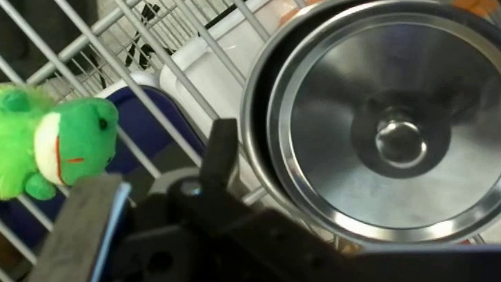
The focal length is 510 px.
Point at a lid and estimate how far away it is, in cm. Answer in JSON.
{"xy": [342, 89], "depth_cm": 19.2}
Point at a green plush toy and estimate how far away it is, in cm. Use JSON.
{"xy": [11, 143], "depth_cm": 20.4}
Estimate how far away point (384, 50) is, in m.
0.182
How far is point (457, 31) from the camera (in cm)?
17.4
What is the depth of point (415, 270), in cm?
9.0
